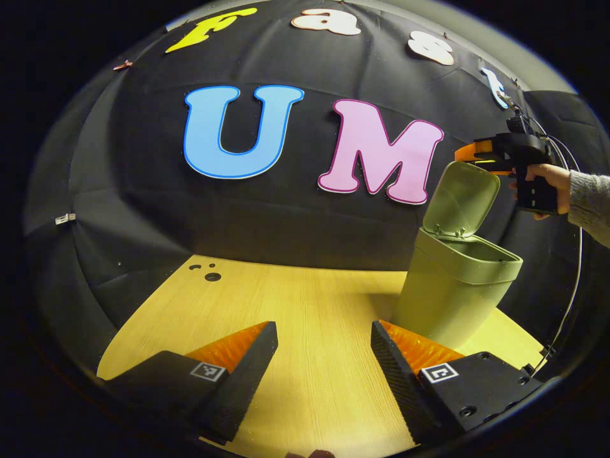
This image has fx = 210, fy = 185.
Q1. The black cloth wall located at (168, 210) and the yellow wood-grain desk located at (308, 318): which one is nearer to the camera?
A1. The yellow wood-grain desk

Q2. How far is the point at (396, 99) from the black cloth wall located at (168, 210)?
A2. Approximately 77.0 centimetres

Q3. From where this photo was taken, how far away is the point at (372, 289)?
A3. Approximately 60.4 centimetres

Q4. Guess how far the point at (440, 194) is from the lens.
A4. Approximately 35.8 centimetres

